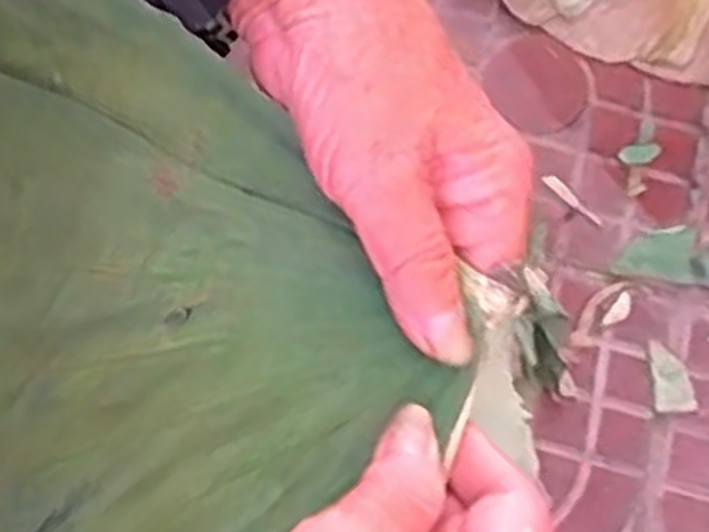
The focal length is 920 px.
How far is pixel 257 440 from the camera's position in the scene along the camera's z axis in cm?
31.0

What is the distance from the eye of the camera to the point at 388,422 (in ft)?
0.993

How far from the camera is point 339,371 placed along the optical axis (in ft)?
1.018

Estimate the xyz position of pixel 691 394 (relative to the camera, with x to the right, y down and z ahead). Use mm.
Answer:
(257, 108, 873)

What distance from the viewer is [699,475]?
860 mm

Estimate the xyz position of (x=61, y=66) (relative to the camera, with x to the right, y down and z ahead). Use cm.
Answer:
(-10.9, -7.5, 33.4)

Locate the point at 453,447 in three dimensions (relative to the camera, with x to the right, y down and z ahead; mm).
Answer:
(26, 55, 296)

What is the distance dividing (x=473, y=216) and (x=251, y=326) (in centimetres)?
7.6

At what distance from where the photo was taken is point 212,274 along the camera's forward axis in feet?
1.033

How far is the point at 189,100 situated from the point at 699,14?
29.11 inches

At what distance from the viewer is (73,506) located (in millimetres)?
340

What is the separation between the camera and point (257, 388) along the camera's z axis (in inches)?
12.27

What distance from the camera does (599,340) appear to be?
86.2 centimetres

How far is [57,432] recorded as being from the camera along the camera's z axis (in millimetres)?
335
